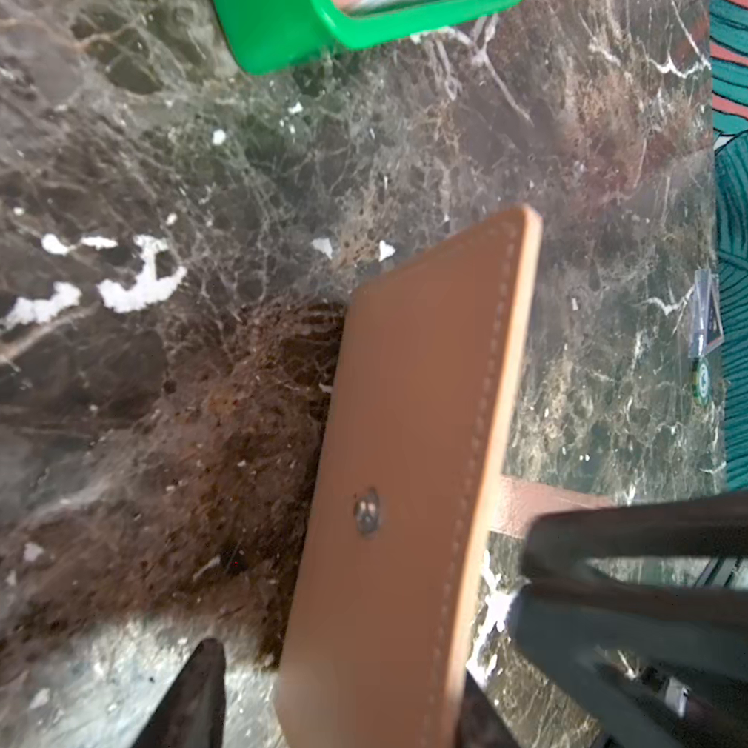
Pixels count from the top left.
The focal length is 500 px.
How big is the gap between the gripper tips and the green tray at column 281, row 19? No need to be exact. Tell me briefly.
Answer:
The green tray sits 13 cm from the gripper's fingertips.
